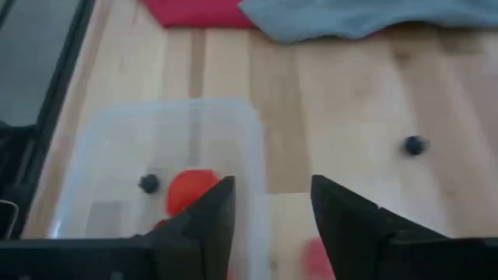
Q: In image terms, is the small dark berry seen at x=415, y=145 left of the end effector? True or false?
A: false
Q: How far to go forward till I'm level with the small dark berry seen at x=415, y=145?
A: The small dark berry seen at x=415, y=145: 8.0 centimeters.
